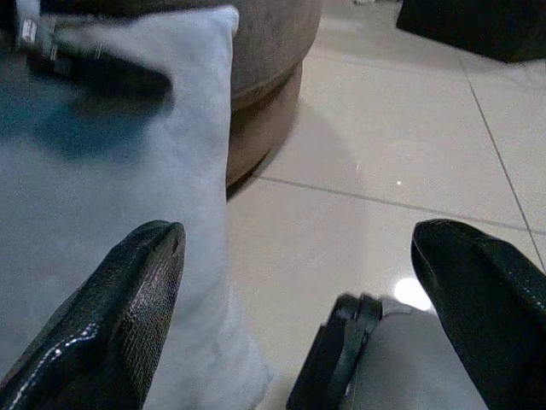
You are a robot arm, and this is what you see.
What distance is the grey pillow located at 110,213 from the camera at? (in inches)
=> 7.7 inches
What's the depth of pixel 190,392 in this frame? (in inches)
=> 10.2 inches
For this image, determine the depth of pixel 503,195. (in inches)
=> 25.9 inches
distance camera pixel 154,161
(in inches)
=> 8.3 inches
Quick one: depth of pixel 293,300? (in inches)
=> 18.3 inches
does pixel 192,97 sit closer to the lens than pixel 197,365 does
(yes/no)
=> yes
